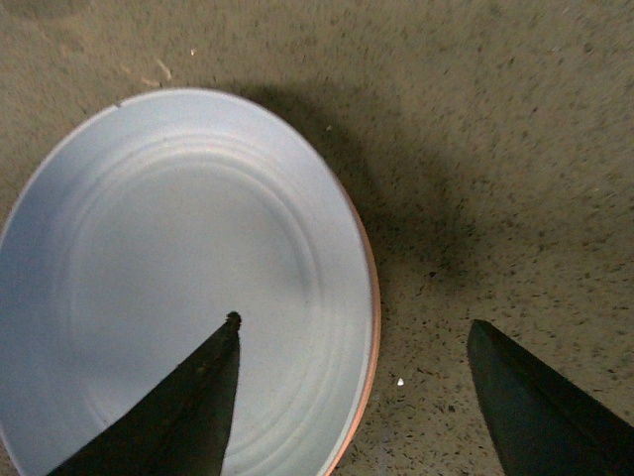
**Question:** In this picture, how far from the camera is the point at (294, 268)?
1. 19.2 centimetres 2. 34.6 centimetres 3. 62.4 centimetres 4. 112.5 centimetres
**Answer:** 1. 19.2 centimetres

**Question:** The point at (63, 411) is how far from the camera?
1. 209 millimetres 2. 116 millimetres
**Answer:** 1. 209 millimetres

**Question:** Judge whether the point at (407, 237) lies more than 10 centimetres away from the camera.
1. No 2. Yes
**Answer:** 2. Yes

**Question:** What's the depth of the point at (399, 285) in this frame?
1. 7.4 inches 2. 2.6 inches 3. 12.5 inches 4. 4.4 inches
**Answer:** 1. 7.4 inches

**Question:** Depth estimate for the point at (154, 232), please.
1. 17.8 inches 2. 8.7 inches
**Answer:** 2. 8.7 inches

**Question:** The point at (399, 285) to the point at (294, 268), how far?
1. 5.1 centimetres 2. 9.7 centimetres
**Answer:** 1. 5.1 centimetres

